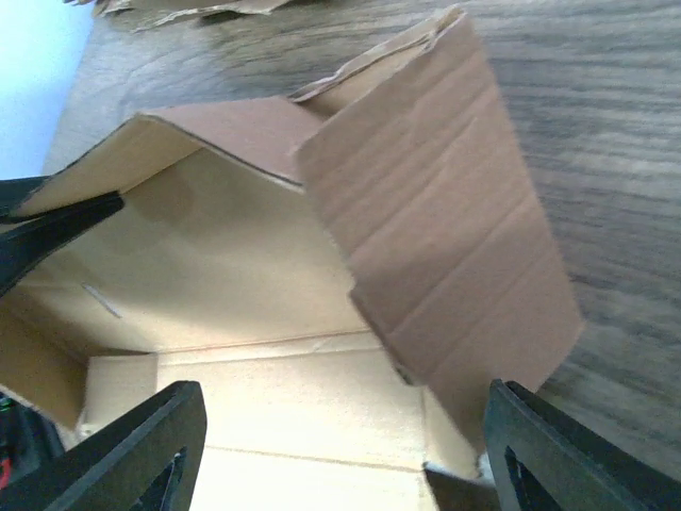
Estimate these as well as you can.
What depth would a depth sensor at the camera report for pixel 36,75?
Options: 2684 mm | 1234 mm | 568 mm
568 mm
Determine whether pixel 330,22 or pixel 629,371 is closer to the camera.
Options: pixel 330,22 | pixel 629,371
pixel 629,371
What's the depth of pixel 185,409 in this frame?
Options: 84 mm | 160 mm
84 mm
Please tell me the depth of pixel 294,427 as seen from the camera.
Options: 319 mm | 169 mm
169 mm
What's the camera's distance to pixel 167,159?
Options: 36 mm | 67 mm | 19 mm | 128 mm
128 mm
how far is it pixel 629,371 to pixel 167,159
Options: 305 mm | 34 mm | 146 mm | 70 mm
146 mm
